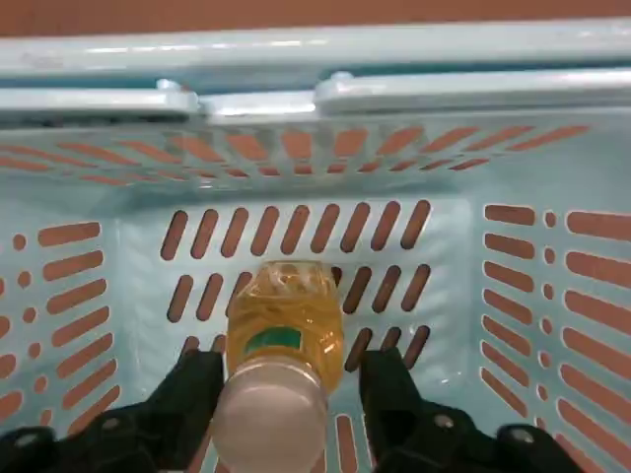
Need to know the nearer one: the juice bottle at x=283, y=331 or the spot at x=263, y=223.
Of the juice bottle at x=283, y=331 and the spot at x=263, y=223, the one in front from the camera's view is the juice bottle at x=283, y=331.
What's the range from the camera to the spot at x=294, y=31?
Along the camera's viewing axis, the spot at x=294, y=31 is 9.2 cm out.
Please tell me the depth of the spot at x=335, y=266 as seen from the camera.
The depth of the spot at x=335, y=266 is 28.1 cm.
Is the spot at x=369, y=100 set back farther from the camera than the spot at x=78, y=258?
no
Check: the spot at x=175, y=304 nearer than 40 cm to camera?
yes
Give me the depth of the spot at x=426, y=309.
The estimated depth of the spot at x=426, y=309 from the camera is 28.7 cm.
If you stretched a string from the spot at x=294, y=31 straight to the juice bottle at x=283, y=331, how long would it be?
From the spot at x=294, y=31 to the juice bottle at x=283, y=331 it is 11.7 cm.
